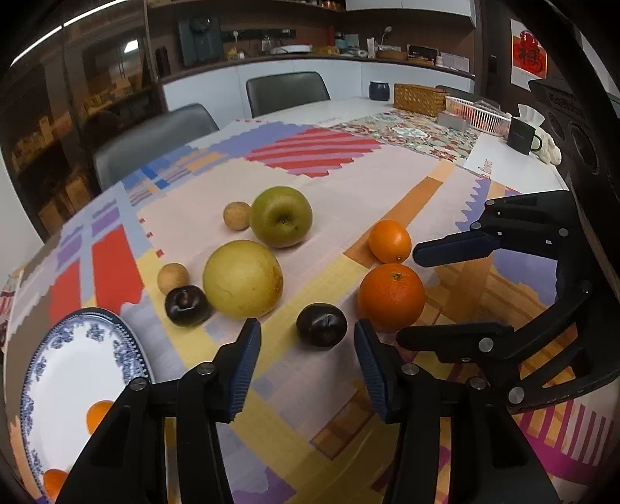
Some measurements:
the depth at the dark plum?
12.0 centimetres
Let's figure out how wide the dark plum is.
2.7 centimetres
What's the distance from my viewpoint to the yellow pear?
12.3 centimetres
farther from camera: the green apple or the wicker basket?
the wicker basket
